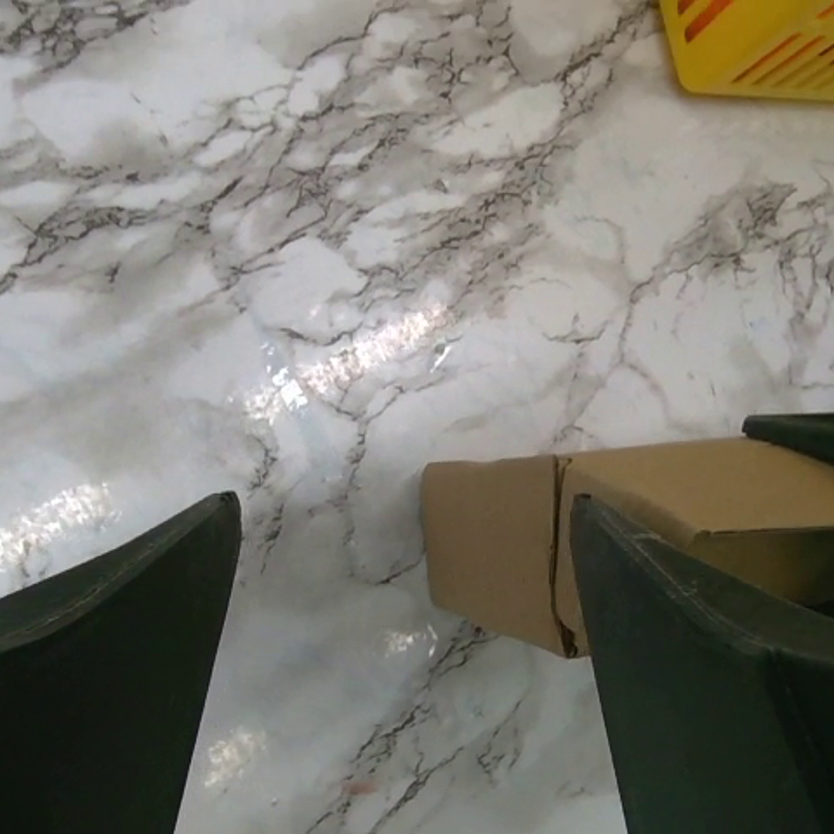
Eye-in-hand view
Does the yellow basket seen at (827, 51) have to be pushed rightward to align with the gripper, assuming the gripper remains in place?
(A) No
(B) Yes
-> (A) No
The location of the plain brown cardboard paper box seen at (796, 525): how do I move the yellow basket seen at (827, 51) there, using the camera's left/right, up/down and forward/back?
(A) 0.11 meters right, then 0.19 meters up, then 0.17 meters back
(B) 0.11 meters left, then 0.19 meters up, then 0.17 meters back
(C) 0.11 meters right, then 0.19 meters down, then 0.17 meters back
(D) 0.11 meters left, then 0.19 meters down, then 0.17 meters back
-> (D) 0.11 meters left, then 0.19 meters down, then 0.17 meters back
